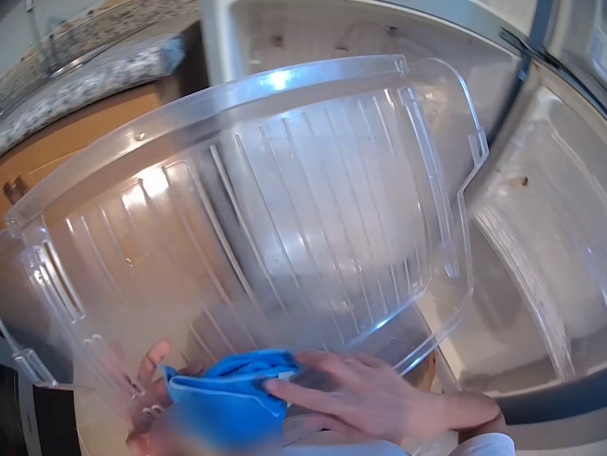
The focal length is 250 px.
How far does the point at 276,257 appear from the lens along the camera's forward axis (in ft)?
4.570

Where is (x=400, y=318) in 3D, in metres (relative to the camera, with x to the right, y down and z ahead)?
(0.132, 0.122, 0.309)

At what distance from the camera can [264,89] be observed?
0.560 feet

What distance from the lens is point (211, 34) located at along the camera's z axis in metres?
0.233

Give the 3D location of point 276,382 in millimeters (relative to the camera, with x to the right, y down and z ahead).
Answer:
(-22, 128, 182)

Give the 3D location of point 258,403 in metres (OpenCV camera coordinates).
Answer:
(-0.042, 0.168, 0.197)

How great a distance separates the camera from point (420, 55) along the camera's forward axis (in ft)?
1.675

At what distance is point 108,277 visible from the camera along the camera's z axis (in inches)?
6.75

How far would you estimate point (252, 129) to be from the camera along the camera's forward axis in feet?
3.389

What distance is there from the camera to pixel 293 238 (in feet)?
4.120

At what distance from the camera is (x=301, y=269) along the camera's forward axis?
133.3 cm

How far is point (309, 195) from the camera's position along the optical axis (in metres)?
1.062
